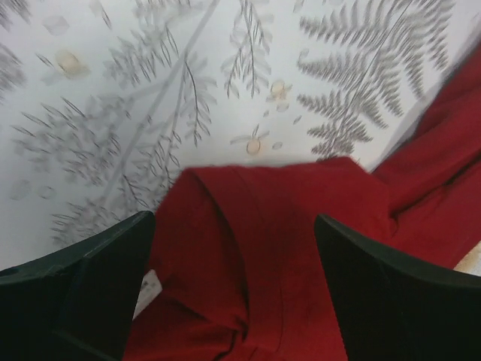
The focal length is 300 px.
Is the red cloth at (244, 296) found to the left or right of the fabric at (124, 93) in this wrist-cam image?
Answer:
right
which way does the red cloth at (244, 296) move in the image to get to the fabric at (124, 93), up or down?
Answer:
up
